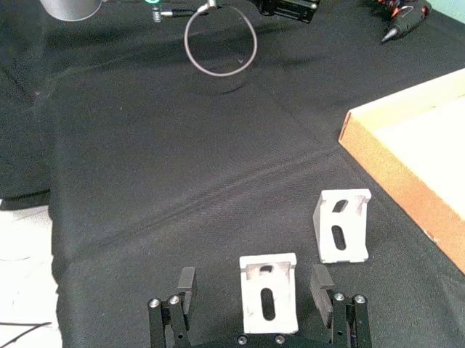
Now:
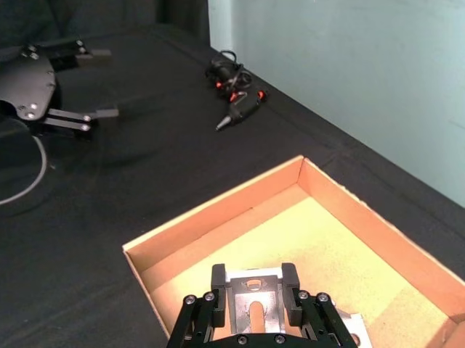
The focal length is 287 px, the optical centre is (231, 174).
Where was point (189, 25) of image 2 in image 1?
out of view
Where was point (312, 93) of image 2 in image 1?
hidden
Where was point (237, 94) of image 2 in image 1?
[400, 9]
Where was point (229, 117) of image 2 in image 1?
[395, 30]
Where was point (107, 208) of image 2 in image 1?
[298, 95]
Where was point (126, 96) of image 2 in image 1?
hidden
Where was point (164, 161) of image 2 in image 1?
[337, 64]
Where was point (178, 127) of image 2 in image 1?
[340, 38]
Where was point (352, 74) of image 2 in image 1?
out of view
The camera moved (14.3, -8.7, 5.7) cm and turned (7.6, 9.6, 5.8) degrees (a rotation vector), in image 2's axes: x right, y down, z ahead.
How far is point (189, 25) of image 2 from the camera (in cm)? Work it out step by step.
Match in image 1: out of view, so can't triangulate
Estimated depth ~ 85.7 cm
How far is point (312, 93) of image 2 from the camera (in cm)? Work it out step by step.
Match in image 1: hidden, so can't triangulate
Estimated depth ~ 79.7 cm
